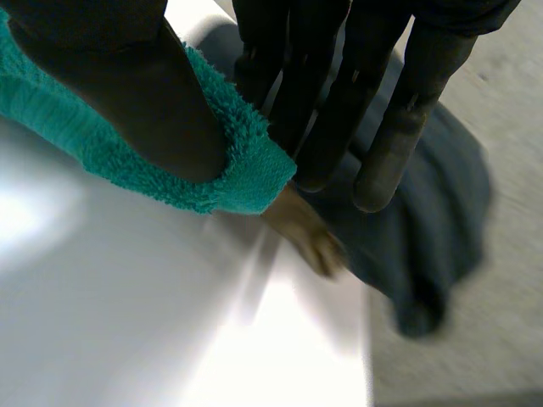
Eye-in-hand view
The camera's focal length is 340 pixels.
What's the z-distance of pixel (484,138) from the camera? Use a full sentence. The camera is separated from pixel (484,138) by 636 mm.
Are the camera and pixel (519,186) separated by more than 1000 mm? No.
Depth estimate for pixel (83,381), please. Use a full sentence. Pixel (83,381) lies at roughly 161 mm from the camera.
